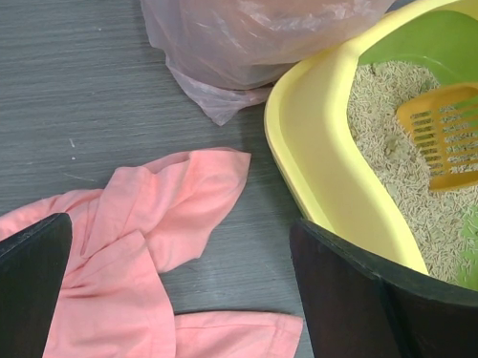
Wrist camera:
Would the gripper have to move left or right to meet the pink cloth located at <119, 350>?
Left.

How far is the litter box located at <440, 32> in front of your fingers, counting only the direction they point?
29 cm.

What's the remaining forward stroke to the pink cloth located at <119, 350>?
1 cm.

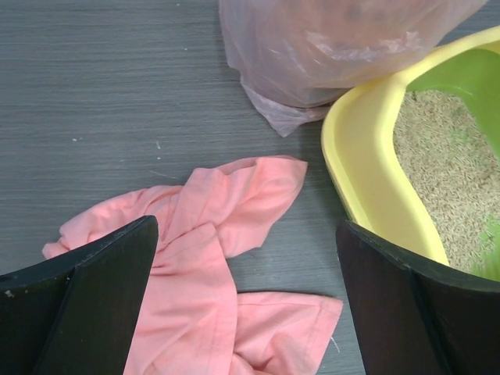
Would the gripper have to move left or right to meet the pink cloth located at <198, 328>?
Left.

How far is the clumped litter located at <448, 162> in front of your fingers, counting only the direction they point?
21 cm.

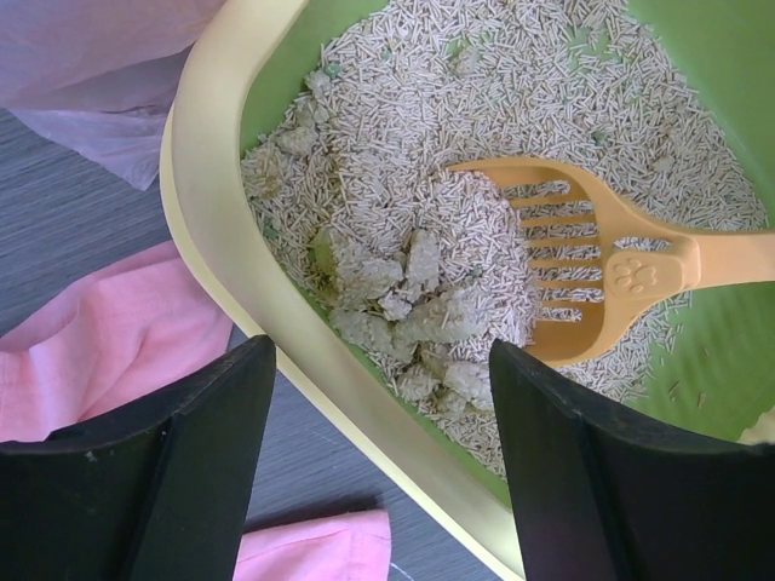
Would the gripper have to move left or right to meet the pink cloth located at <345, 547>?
Left.

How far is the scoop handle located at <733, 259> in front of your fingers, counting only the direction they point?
4 cm.

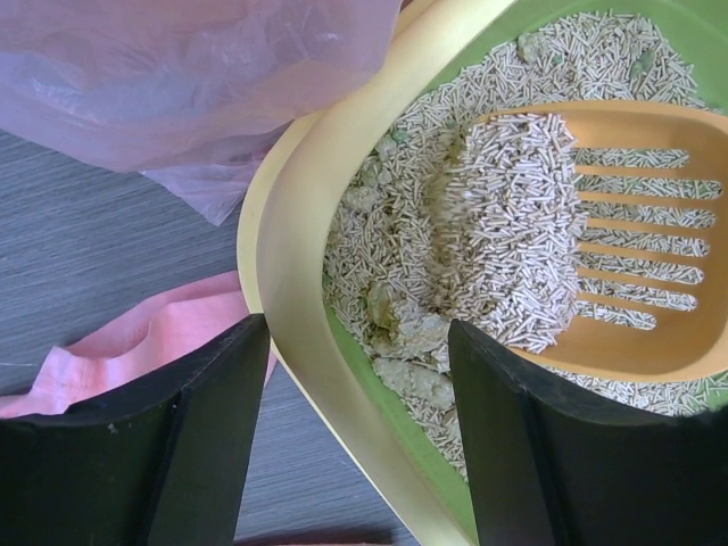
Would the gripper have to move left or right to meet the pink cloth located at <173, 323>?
Left.

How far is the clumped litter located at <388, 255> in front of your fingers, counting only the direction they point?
7 cm.

